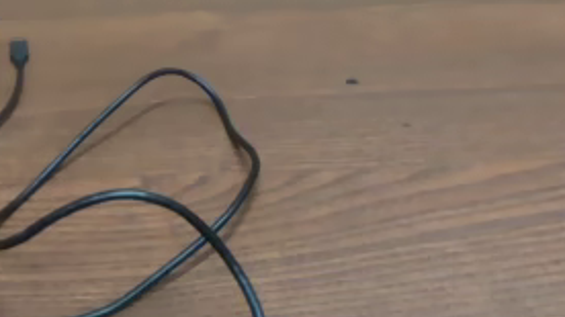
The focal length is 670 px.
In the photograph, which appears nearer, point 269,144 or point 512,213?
point 512,213

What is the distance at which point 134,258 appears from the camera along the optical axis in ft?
1.159

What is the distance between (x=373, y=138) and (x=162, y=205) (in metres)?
0.142

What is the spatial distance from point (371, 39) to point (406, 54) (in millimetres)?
38

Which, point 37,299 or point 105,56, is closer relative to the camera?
point 37,299

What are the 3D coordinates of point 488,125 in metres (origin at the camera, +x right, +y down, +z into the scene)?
(0.136, -0.022, 0.437)

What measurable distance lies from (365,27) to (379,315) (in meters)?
0.316

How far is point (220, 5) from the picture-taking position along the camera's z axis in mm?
615

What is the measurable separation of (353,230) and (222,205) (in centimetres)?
7.6

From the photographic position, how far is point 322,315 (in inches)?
12.43

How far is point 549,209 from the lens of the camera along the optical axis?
0.367 metres

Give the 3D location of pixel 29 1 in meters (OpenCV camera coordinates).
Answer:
(-0.236, -0.147, 0.613)

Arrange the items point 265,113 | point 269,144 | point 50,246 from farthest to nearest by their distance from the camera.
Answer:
point 265,113 > point 269,144 > point 50,246

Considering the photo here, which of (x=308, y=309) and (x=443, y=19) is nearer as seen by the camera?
(x=308, y=309)

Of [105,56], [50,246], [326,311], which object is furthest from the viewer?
[105,56]

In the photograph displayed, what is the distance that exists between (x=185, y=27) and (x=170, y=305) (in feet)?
1.050

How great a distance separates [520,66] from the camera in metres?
0.501

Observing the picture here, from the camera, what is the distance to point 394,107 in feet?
1.506

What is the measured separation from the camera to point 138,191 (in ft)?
1.218

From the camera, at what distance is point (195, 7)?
0.616 metres

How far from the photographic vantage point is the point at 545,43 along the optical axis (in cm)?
52.8

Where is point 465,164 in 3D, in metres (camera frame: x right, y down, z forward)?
(0.111, 0.003, 0.403)

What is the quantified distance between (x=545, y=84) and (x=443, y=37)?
0.103 meters
